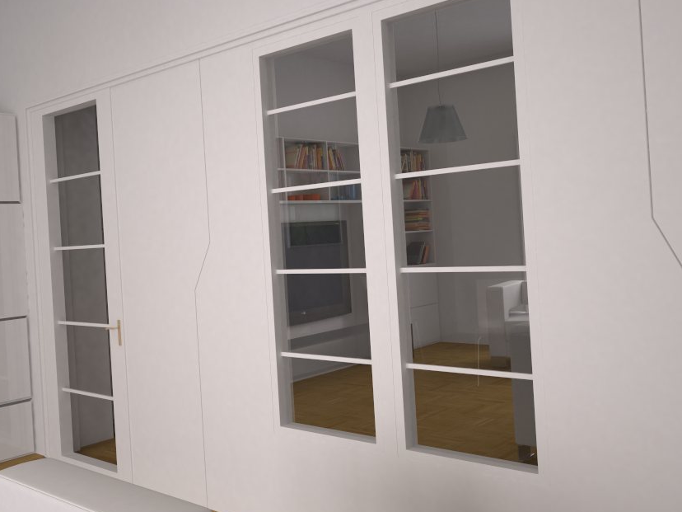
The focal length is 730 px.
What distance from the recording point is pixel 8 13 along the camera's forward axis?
206 inches

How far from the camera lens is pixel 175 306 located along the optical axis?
4.14 metres

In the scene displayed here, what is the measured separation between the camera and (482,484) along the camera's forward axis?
293 centimetres

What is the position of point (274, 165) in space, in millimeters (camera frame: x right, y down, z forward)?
(-332, -453, 3629)

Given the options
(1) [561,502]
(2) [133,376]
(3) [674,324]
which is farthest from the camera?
(2) [133,376]

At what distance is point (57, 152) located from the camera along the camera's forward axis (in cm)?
524

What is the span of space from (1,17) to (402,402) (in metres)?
4.27

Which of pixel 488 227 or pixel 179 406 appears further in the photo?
pixel 179 406

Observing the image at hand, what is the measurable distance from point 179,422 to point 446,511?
69.8 inches

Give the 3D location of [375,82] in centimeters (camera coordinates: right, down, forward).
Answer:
(15, -75, 314)

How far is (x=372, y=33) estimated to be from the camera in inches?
123

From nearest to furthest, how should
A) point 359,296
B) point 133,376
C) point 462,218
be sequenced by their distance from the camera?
point 462,218, point 359,296, point 133,376

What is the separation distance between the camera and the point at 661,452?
2.48m

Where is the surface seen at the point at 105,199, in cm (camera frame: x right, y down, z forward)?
(-147, -35, 453)

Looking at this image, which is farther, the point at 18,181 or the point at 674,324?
the point at 18,181

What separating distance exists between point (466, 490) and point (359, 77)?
179 cm

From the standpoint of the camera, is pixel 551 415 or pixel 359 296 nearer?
pixel 551 415

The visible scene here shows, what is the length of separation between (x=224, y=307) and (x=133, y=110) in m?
1.37

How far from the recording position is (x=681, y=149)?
237 cm

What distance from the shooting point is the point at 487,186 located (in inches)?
113

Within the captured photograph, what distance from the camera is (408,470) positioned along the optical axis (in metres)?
3.16

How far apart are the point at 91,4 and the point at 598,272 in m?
3.56

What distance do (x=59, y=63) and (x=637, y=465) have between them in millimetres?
4195
